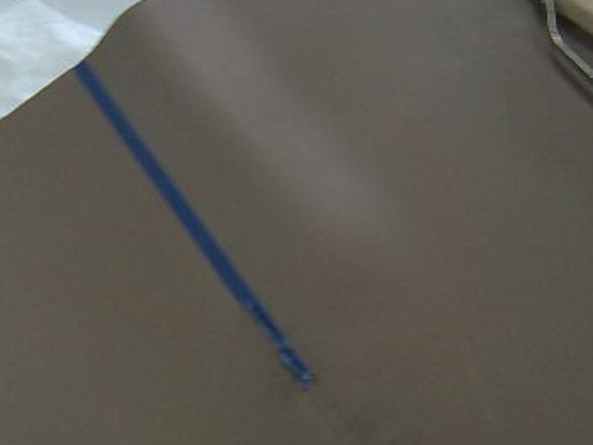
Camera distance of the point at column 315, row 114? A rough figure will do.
Estimated at 17 inches.
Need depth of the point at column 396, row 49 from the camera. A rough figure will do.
Estimated at 18 inches.
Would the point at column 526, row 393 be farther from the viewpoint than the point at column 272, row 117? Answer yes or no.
no
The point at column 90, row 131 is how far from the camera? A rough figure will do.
I'd estimate 19 inches.
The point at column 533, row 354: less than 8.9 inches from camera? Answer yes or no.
no
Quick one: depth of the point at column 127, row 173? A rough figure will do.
Depth: 18 inches.
